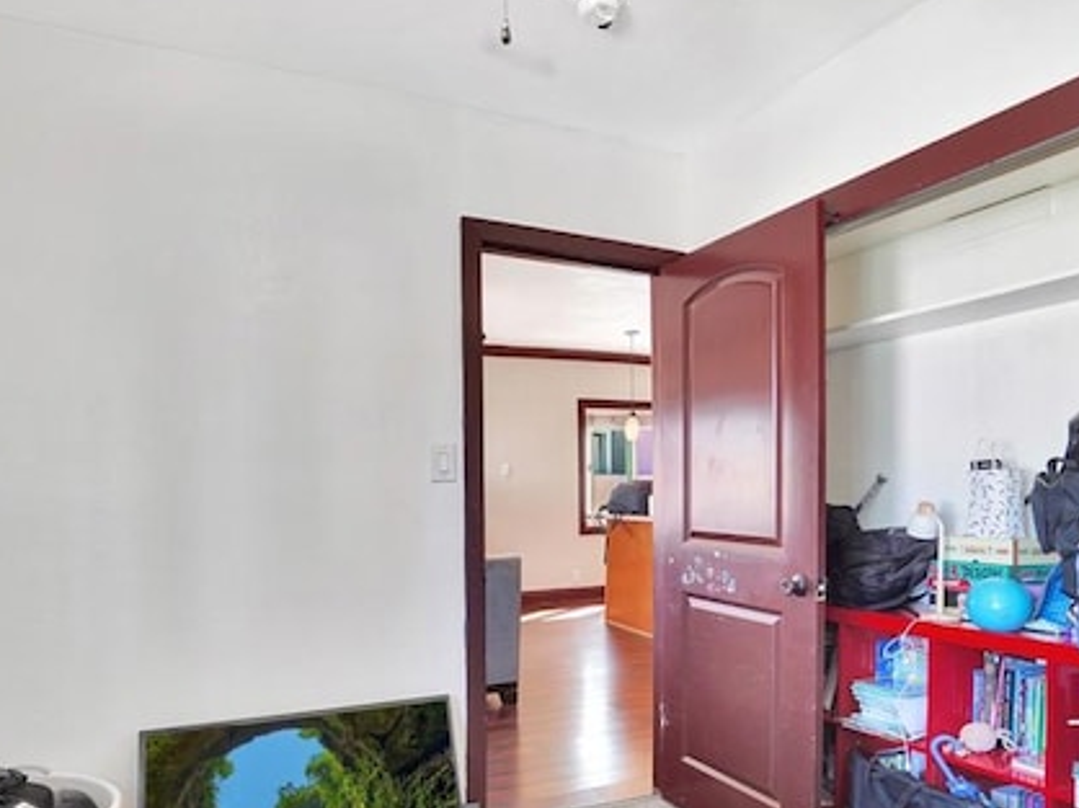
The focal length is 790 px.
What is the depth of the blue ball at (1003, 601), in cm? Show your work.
Opposite edges: (965, 604), (1034, 604)
Physical size ≈ 17.5 cm
Size in the image = 1034 − 965 = 69 px
Distance = focal length × physical size / size in the image = 790 × 17.5 / 69 = 200.4 cm
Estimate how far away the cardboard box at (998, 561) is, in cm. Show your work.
Opposite edges: (938, 557), (1058, 563)
Physical size ≈ 32.6 cm
Size in the image = √((1058 − 938)² + (563 − 557)²) = 120 px
Distance = focal length × physical size / size in the image = 790 × 32.6 / 120 = 214.6 cm
